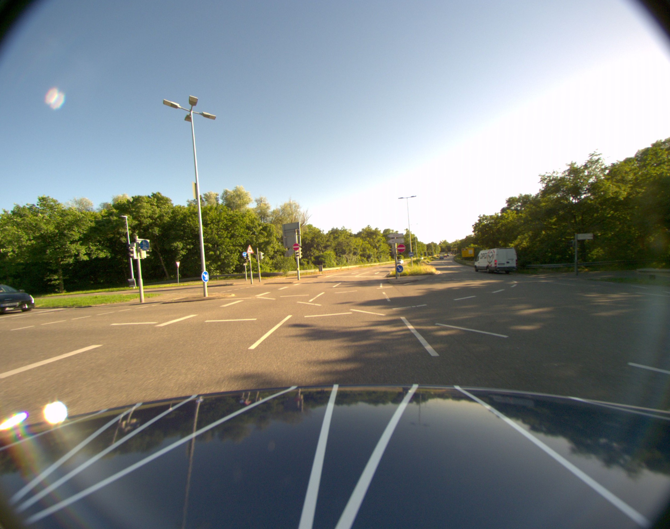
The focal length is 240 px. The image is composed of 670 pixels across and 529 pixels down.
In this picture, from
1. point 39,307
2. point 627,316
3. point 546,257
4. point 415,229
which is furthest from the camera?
point 415,229

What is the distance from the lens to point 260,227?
146 ft

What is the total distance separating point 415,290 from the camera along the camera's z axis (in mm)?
13356

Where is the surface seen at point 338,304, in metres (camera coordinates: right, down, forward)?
(0.09, 1.58, 9.91)

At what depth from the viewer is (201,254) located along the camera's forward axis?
35.5m

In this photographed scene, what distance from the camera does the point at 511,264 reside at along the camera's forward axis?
847 inches

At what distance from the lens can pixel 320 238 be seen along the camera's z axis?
186 feet

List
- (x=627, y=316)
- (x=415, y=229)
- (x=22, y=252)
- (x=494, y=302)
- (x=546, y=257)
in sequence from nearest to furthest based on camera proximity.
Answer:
(x=627, y=316)
(x=494, y=302)
(x=546, y=257)
(x=22, y=252)
(x=415, y=229)

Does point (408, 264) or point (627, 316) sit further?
point (408, 264)

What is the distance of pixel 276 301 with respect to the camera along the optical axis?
36.8 feet

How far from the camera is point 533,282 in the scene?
47.9 ft

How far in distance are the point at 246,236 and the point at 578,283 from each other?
128ft

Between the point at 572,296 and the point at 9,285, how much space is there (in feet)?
180

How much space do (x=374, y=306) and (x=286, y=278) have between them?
2057 cm

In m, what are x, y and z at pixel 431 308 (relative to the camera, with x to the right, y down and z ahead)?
(3.38, 1.47, 8.40)

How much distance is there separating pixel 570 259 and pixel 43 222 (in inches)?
2162

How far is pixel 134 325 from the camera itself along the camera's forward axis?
24.7ft

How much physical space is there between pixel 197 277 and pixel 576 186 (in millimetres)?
43963

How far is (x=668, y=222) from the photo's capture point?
50.3 ft

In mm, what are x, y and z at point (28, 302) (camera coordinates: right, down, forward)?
(-15130, 1727, 11559)

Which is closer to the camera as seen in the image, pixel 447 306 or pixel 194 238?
pixel 447 306

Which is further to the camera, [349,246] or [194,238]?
[349,246]

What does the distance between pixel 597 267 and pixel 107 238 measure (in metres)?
53.9
